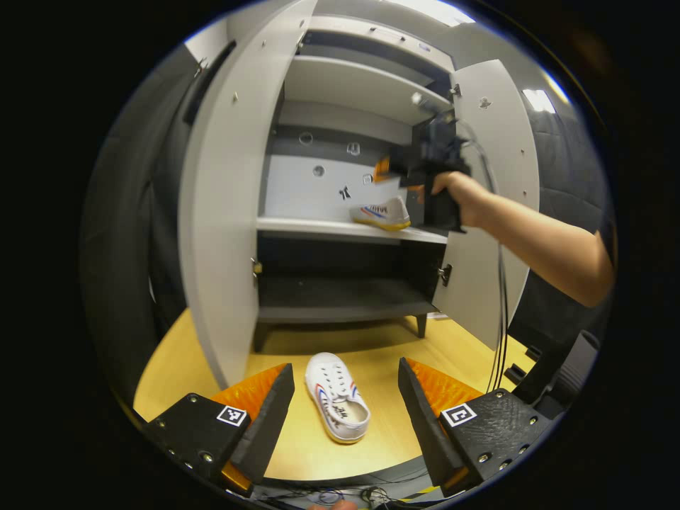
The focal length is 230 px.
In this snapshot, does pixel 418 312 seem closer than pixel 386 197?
Yes

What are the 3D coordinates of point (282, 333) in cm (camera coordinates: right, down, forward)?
(-14.2, 21.9, 51.5)

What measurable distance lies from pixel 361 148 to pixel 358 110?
167 mm

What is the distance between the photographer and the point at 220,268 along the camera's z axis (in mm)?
222

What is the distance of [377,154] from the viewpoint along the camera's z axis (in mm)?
676

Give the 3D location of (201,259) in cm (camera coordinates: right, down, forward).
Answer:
(-11.9, 0.4, 16.8)

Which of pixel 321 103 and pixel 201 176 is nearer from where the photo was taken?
pixel 201 176

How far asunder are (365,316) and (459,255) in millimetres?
268

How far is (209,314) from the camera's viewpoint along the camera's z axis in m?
0.18

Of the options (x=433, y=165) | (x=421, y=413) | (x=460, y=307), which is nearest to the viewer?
(x=421, y=413)

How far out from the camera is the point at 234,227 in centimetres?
26.1

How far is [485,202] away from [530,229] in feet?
0.24

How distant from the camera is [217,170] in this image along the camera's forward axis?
17.6 centimetres

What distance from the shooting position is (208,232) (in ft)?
0.59

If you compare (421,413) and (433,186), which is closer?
(421,413)

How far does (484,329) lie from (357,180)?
591 millimetres

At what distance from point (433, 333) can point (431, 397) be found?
58.5 centimetres

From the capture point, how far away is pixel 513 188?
341mm

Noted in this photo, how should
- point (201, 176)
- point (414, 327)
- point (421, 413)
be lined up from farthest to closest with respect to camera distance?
point (414, 327) > point (201, 176) > point (421, 413)

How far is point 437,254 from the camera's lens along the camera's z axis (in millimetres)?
555

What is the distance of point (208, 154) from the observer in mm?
145

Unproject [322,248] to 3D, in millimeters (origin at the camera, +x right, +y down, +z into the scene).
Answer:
(-53, -21, 687)

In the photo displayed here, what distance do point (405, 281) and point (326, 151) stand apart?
0.52 m
